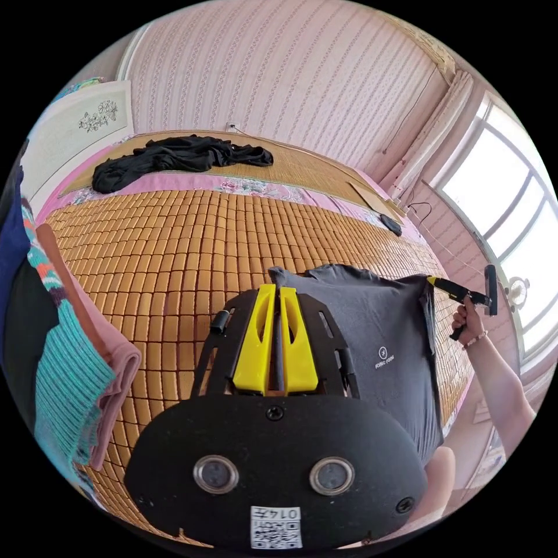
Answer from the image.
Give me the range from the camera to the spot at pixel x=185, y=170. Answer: about 15.7 inches
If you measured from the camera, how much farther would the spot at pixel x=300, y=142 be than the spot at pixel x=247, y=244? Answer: about 29.1 inches
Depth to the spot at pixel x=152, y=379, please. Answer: about 5.8 inches
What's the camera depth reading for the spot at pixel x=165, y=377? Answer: about 6.1 inches
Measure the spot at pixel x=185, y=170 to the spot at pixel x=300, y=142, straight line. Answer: about 45.1 inches
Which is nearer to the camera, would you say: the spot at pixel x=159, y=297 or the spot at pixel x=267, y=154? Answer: the spot at pixel x=159, y=297
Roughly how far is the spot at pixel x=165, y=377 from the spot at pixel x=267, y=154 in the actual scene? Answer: about 33.3 inches
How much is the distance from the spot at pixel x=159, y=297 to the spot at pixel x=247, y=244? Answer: about 7.5 inches
